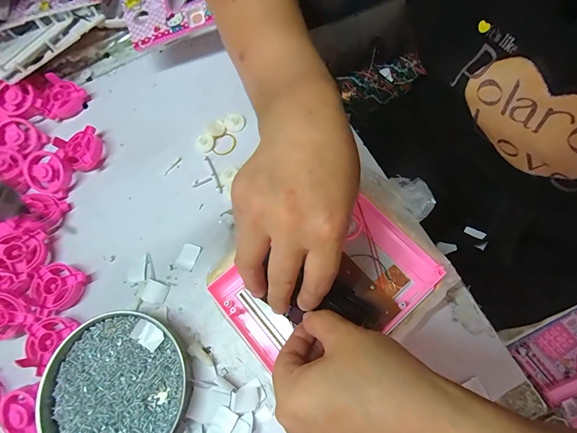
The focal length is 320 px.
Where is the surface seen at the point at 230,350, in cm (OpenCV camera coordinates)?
(-5.6, 12.9, 30.8)

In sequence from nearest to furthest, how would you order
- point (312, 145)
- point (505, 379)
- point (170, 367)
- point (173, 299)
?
point (312, 145)
point (505, 379)
point (170, 367)
point (173, 299)

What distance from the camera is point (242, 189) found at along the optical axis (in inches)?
7.94

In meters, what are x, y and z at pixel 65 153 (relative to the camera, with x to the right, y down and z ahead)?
(-0.259, -0.072, 0.404)

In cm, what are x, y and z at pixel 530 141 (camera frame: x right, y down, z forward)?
(16.8, -5.2, 21.3)

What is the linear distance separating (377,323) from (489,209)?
0.234m

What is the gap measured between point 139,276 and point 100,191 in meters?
0.124

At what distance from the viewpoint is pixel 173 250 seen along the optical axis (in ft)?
1.163

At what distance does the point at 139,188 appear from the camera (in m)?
0.392

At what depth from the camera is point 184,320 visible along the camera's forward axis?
0.327 meters

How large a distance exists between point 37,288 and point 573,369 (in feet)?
2.716

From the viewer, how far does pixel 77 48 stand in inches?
18.02

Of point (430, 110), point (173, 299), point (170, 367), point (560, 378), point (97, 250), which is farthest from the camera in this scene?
point (560, 378)

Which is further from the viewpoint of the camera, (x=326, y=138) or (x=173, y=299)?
(x=173, y=299)

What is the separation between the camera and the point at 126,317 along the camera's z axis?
12.53 inches

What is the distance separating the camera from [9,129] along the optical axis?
1.419 ft

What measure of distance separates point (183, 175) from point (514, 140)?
1.075 ft

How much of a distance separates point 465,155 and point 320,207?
31.1 cm

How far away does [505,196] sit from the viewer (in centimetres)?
36.8

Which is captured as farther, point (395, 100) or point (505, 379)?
point (395, 100)

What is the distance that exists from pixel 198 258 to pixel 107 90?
0.279 meters

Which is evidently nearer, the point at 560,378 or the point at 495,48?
the point at 495,48

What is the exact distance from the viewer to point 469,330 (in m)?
0.272
